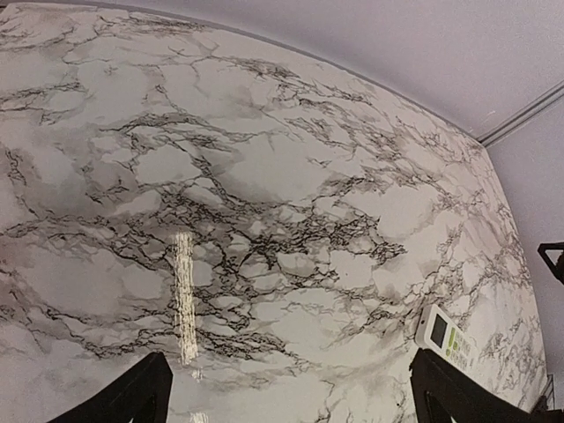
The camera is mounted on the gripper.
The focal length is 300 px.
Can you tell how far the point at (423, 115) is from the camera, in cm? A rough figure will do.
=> About 56 cm.
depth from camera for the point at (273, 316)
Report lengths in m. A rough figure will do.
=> Around 0.24 m.
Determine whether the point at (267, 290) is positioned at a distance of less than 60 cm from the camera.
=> yes
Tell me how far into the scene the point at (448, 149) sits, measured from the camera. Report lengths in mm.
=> 564 mm from the camera.
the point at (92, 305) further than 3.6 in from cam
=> yes
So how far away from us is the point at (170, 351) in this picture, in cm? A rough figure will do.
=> Approximately 19 cm.
